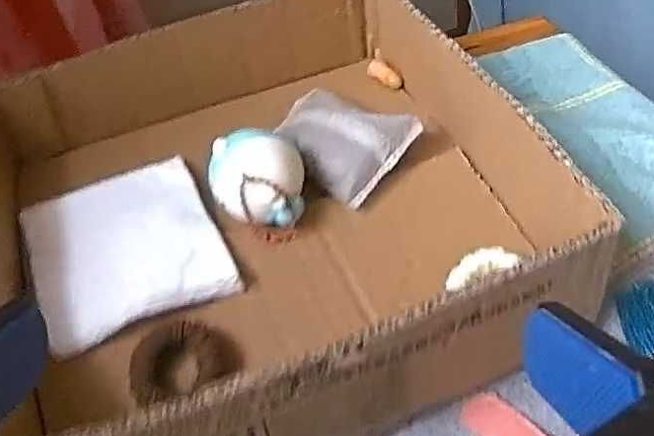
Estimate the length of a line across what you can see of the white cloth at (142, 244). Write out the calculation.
Actual size ≈ 9.7 cm
Edges: (33, 287), (211, 218)
Size in the image = sqrt((211 - 33)^2 + (287 - 218)^2) = 191 px
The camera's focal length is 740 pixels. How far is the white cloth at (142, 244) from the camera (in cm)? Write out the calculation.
Distance from the camera = focal length * actual size / size in the image = 740 * 9.7 / 191 = 37.6 cm
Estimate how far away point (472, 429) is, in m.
0.284
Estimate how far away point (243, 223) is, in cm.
37.0
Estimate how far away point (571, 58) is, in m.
0.480
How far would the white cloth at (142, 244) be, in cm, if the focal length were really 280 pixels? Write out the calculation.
Distance from the camera = focal length * actual size / size in the image = 280 * 9.7 / 191 = 14.2 cm
